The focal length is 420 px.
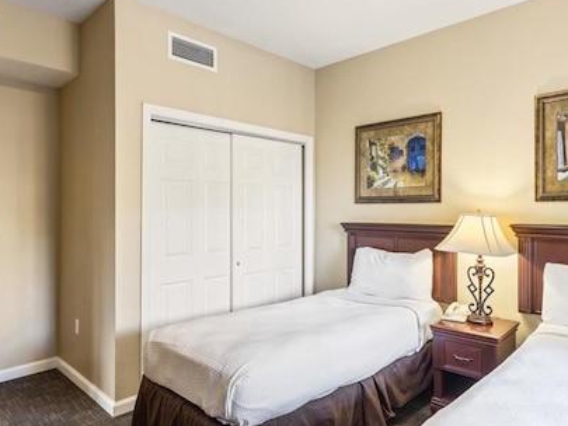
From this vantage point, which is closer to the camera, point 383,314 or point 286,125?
point 383,314

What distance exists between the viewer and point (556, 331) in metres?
2.18

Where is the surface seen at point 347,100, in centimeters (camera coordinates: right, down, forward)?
(61, -107, 390)

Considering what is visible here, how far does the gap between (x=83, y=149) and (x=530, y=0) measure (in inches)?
135

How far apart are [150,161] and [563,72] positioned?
113 inches

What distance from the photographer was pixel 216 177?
3.50 metres

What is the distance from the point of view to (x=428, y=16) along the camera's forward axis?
299 cm

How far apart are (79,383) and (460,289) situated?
3015 millimetres

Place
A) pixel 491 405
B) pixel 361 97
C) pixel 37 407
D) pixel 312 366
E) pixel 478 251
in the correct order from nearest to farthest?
pixel 491 405, pixel 312 366, pixel 478 251, pixel 37 407, pixel 361 97

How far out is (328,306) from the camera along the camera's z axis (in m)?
2.96

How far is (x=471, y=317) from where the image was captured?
2.66 meters

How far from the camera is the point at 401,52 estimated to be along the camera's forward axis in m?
3.44

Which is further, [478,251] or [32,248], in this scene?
[32,248]

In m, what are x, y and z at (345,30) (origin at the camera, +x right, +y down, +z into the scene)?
(0.51, -1.47, 3.31)

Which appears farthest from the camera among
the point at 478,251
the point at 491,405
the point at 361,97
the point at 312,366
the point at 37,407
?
the point at 361,97

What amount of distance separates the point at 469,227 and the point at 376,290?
37.4 inches

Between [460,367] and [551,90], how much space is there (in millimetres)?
1919

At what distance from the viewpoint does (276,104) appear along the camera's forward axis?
3888mm

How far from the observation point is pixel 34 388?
3.46m

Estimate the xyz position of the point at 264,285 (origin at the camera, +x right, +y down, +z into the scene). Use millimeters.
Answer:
(-156, 655, 3824)

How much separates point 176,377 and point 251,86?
8.09 ft

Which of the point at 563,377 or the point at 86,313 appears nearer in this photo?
the point at 563,377

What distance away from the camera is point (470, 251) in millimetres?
2546
